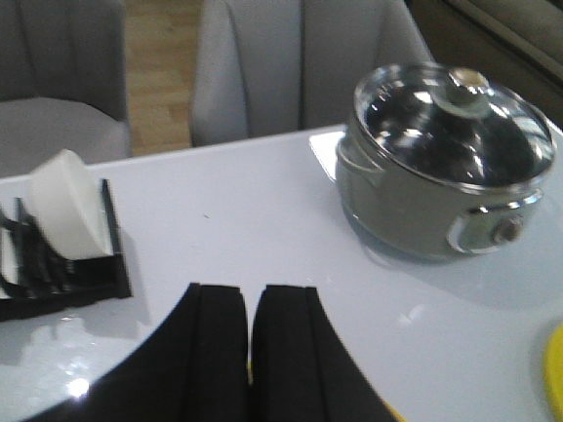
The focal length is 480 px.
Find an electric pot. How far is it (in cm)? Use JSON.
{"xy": [436, 195], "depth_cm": 53.6}
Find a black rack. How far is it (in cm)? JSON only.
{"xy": [54, 283], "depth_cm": 53.4}
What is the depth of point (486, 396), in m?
0.509
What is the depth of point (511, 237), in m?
0.566
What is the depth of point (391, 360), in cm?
53.0
